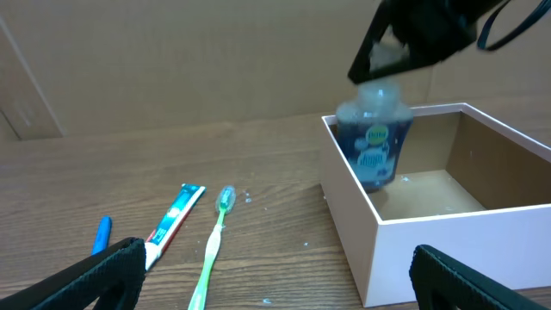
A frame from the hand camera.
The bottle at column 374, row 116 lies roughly 23.1 cm from the fingertips.
